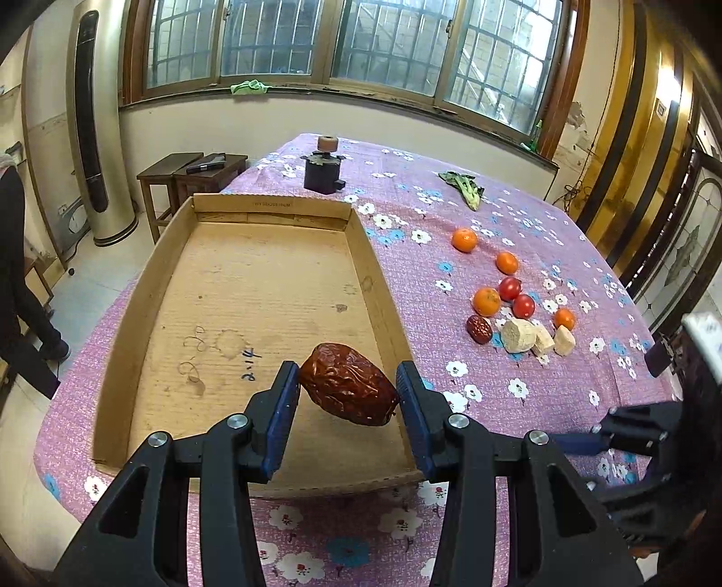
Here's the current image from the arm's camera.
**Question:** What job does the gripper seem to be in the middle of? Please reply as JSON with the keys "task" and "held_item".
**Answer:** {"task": "picking up or moving a food item over the table", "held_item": "wrinkled reddish-brown dried fruit that looks like a date"}

**Question:** What's the camera depth reading for the brown knob near (327, 144), in millimetres? Roughly is fine. Number only.
**Answer:** 393

**Question:** Which would the camera see as farther away: point (465, 248) or point (154, 156)?
**Answer:** point (154, 156)

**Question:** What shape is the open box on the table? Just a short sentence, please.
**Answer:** It is rectangular, with low sides.

**Question:** Can you tell how far the green leafy vegetable near (465, 190) is from the camera, in millimetres? Roughly is fine. Number only.
**Answer:** 530

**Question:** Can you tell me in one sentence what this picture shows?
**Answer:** A gripper holds a wrinkled, reddish-brown dried fruit above a table with a flowered purple cloth, where there is an empty cardboard tray, a small black pot-like object and an assortment of fruit and vegetables.

**Question:** What's the range from the camera to the cardboard tray near (149, 289), in millimetres? Roughly is fine. Number only.
**Answer:** 193

